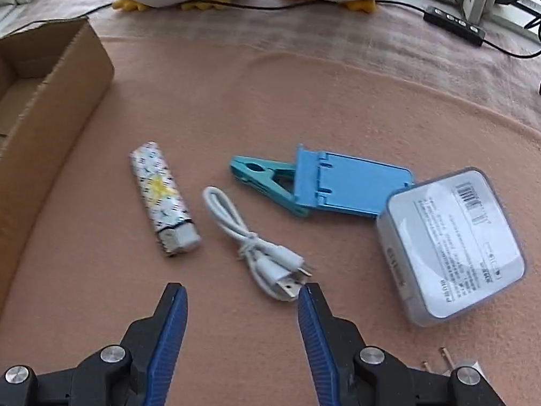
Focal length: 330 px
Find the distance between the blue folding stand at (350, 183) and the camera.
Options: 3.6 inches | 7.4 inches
7.4 inches
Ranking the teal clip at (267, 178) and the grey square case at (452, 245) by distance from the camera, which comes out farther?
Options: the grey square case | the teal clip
the teal clip
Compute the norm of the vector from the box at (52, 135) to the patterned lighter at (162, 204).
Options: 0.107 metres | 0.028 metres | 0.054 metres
0.107 metres
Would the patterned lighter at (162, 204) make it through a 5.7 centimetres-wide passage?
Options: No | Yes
Yes
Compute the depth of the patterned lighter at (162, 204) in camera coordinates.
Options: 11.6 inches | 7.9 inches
7.9 inches
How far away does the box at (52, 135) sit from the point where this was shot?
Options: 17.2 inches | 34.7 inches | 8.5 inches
8.5 inches
